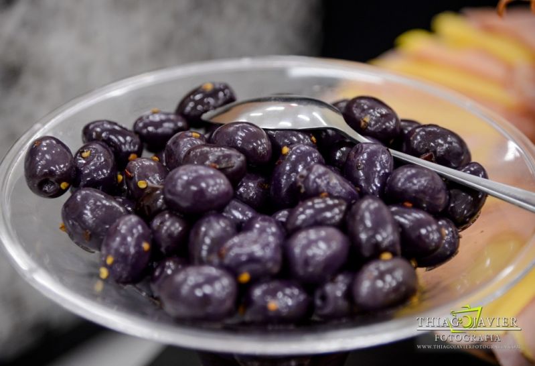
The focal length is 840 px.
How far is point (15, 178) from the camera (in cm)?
31.3
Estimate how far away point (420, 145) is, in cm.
32.9
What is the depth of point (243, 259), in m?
0.266
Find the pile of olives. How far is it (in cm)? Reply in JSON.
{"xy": [259, 210], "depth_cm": 31.4}
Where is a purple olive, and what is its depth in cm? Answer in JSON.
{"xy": [199, 293], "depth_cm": 25.6}
